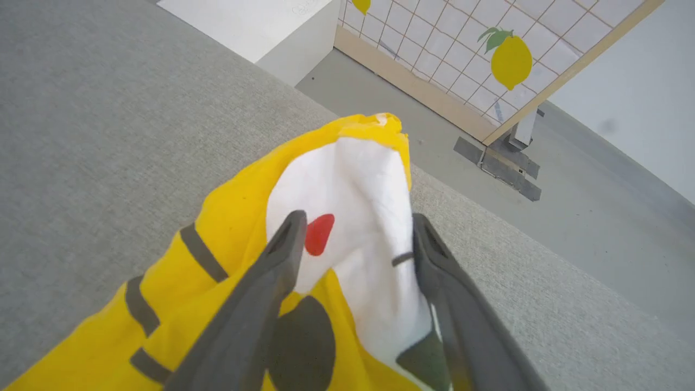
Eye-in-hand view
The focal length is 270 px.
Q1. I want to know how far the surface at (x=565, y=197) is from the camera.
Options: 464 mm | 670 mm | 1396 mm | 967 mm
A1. 670 mm

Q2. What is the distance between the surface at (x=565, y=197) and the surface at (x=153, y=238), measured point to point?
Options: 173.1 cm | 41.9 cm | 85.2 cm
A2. 85.2 cm

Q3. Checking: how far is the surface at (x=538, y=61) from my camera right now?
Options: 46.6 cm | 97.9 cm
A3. 46.6 cm

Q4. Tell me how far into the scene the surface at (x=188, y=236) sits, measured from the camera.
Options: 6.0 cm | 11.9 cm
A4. 11.9 cm

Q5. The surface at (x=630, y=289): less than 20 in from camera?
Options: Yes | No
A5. No

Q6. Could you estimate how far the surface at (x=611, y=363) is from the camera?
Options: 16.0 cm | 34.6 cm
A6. 16.0 cm

